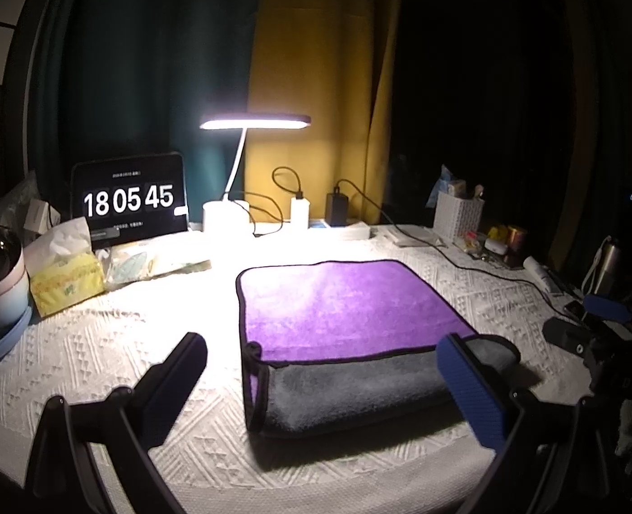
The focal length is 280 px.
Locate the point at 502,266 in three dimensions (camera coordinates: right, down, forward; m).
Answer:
(0.419, 0.020, 0.521)

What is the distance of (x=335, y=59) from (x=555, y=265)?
3.707ft

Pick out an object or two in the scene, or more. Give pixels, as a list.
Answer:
- tissue pack (66, 278)

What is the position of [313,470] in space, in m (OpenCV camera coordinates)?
(-0.003, 0.162, 0.164)

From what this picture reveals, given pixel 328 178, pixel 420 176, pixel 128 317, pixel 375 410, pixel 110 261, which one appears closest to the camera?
pixel 375 410

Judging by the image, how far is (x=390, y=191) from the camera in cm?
66.3

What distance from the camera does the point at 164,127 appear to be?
459 millimetres

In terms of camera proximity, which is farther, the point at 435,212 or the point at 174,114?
the point at 435,212

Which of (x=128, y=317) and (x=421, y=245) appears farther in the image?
(x=421, y=245)

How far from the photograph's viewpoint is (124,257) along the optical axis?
1.137ft

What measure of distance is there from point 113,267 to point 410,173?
0.668 meters

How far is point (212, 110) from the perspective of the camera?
467mm

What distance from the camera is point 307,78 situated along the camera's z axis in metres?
0.465

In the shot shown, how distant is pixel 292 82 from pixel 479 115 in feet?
1.846

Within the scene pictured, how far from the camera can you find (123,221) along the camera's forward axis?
427mm

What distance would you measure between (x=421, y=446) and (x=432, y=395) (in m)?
0.049

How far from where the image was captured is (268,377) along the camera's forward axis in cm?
22.7

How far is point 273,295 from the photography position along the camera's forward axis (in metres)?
0.373
